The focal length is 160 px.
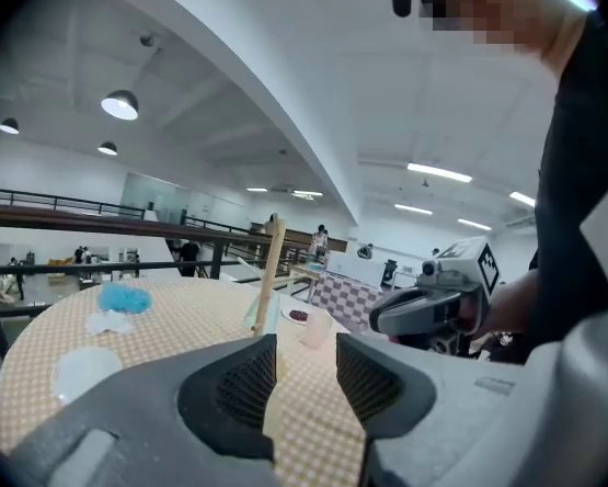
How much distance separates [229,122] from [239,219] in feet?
12.522

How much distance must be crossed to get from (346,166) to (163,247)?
4.735m

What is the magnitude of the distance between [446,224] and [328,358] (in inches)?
283.43

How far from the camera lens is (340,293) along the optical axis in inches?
61.62

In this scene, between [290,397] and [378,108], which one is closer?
[290,397]

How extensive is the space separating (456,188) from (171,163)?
903.0 cm

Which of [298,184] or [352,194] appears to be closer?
[352,194]

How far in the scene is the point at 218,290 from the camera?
0.697 meters

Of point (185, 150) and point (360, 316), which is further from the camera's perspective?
point (185, 150)

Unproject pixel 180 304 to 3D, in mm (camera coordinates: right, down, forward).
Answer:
(-436, 207, 484)

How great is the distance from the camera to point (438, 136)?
2318 millimetres

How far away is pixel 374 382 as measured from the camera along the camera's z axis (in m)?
0.063

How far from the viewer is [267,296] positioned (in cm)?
31.7

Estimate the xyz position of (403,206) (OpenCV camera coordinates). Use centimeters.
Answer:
(358.6, -137.3, 538.9)

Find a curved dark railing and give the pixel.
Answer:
(76, 219)

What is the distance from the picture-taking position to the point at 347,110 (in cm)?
257.4

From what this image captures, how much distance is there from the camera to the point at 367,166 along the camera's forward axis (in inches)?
162.72

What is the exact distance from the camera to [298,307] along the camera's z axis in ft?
2.353
